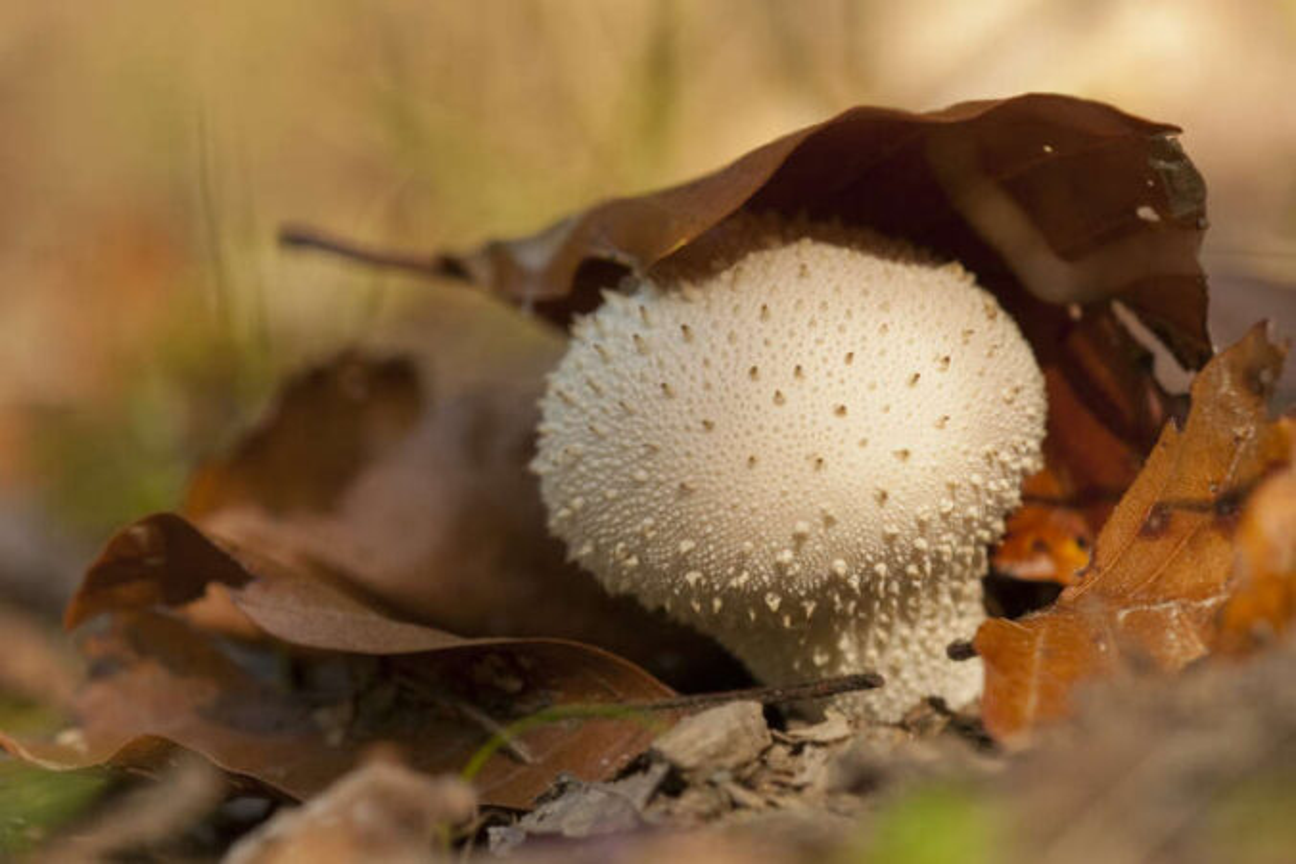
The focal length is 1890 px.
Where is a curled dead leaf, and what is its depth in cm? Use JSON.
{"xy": [969, 209], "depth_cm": 15.7}
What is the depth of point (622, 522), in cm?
14.7
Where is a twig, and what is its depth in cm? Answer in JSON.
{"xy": [765, 694], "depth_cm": 13.8}
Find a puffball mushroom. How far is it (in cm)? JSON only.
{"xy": [798, 456], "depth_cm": 13.9}
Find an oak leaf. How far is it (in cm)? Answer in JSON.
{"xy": [1147, 556], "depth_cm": 13.5}
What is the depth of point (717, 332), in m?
0.145
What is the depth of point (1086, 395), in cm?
16.1
